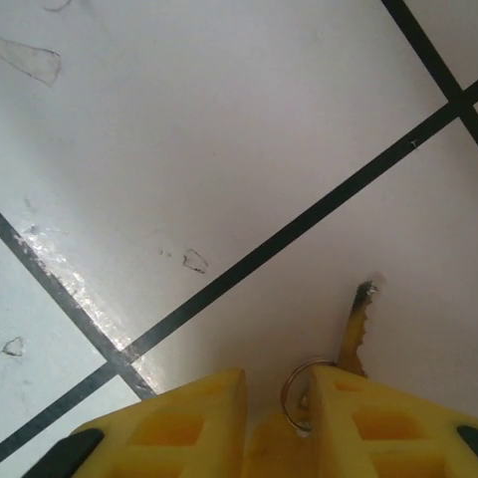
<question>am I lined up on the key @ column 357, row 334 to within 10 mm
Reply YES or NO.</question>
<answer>NO</answer>
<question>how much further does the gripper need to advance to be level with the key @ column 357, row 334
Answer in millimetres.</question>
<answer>7 mm</answer>
